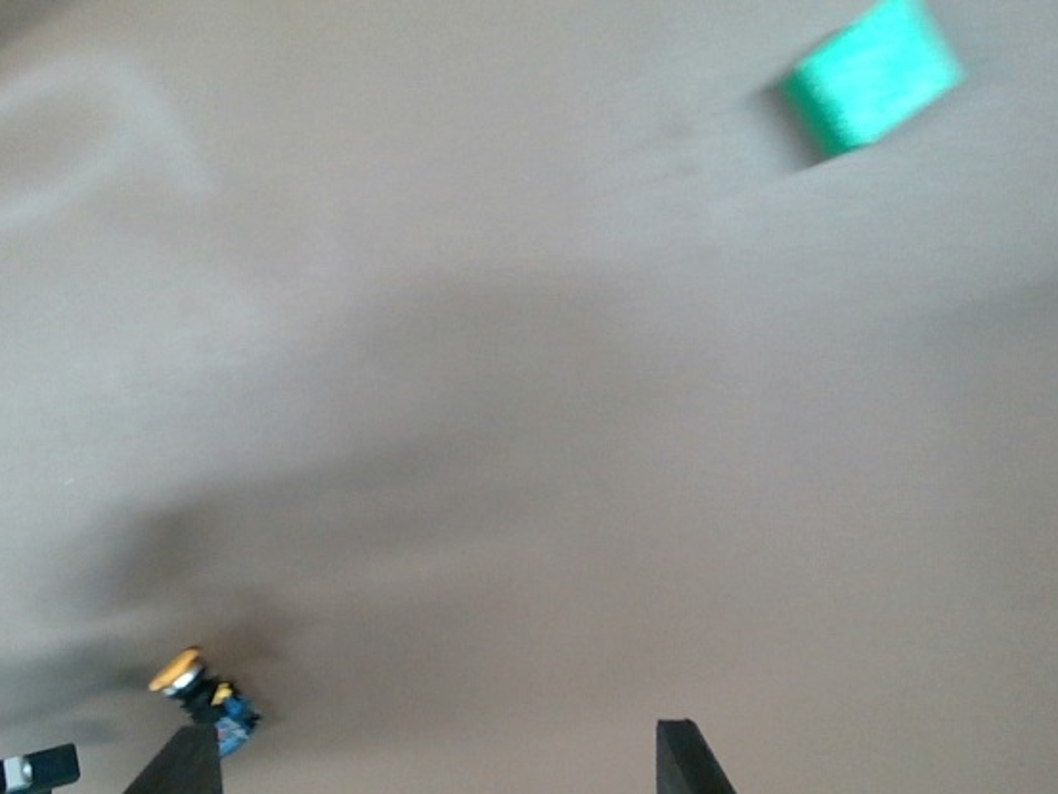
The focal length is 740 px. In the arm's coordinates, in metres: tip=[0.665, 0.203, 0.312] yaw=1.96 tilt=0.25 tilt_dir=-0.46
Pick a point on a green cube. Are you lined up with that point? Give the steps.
Green cube: pixel (886, 66)
Where the gripper would land: (560, 421)
Gap right in the image: about 0.151 m
Gap up in the image: about 0.182 m
Image right, in the arm's axes = (cos(yaw), sin(yaw)) = (cos(1.96), sin(1.96)) = (-0.379, 0.925)
Image up, in the arm's axes = (-sin(yaw), cos(yaw)) = (-0.925, -0.379)
Move = gap right * image right + gap up * image up = 0.151 * (-0.379, 0.925) + 0.182 * (-0.925, -0.379) = (-0.226, 0.071) m
New position = tip + move = (0.665, 0.203) + (-0.226, 0.071) = (0.439, 0.274) m
Distance to move = sqrt((-0.226)^2 + 0.071^2) = 0.237 m
Lined up (within 0.02 m)? 0.237 >= 0.02, so no
